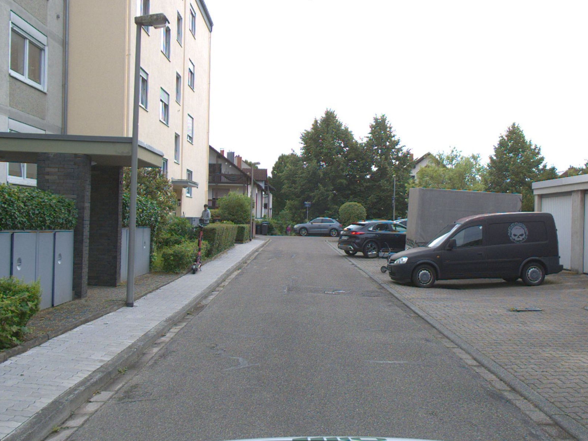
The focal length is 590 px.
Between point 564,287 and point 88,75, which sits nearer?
point 564,287

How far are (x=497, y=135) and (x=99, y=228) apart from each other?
5173cm

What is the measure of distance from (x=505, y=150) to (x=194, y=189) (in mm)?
34507

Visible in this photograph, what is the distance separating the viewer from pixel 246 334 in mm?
7772

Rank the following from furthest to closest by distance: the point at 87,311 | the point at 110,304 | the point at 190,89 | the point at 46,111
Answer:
the point at 190,89 → the point at 46,111 → the point at 110,304 → the point at 87,311

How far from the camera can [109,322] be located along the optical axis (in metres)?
8.10

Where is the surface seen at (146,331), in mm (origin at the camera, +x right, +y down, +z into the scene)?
(-1895, 1362, 7682)

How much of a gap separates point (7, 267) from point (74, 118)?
13.4 meters

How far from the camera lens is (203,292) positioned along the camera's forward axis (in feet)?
39.0

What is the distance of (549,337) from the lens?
7692 millimetres

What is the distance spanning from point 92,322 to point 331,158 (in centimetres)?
4708

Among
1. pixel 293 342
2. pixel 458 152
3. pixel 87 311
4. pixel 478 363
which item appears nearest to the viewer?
pixel 478 363

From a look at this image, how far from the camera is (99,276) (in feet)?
38.4

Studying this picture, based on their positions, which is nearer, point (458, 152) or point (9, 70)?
point (9, 70)

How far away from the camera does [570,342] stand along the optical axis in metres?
7.43

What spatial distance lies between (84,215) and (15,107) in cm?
837

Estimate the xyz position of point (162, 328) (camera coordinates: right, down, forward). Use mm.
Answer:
(-1746, 1371, 7975)

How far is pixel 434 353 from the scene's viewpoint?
6767 millimetres

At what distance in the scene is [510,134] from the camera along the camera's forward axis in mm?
55688

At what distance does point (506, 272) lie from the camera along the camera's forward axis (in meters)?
14.4

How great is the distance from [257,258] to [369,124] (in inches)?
1503

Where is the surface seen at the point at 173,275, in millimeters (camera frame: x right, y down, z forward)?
(-2898, 1252, 14377)

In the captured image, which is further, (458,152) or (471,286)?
(458,152)
